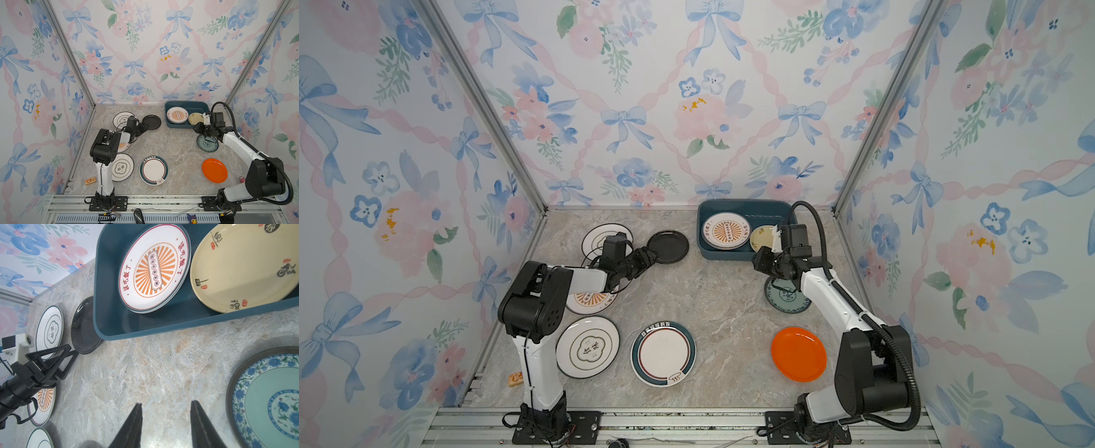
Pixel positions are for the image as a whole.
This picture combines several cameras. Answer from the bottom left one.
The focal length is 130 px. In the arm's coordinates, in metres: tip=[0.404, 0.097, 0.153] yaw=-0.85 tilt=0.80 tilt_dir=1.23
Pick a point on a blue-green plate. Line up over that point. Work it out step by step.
Blue-green plate: at (296, 406)
Spot straight below the gripper: (202, 386)
Offset right in the image ≈ 0.116 m
Offset up in the image ≈ -0.014 m
Image right, in the arm's axes = (cos(yaw), sin(yaw)) = (cos(-0.85), sin(-0.85)) = (0.660, -0.751)
Image up, in the arm's axes = (-sin(yaw), cos(yaw)) = (0.751, 0.660)
Move = offset right · image right + offset up · image up = 0.116 · (0.660, -0.751) + (-0.014) · (0.751, 0.660) = (0.066, -0.096) m
Target = tip + move = (0.404, 0.097) + (0.066, -0.096) = (0.470, 0.001) m
Distance to move = √(0.066² + (-0.096)²) = 0.116 m
Lined up before moving (within 0.02 m)? 0.116 ≥ 0.02, so no
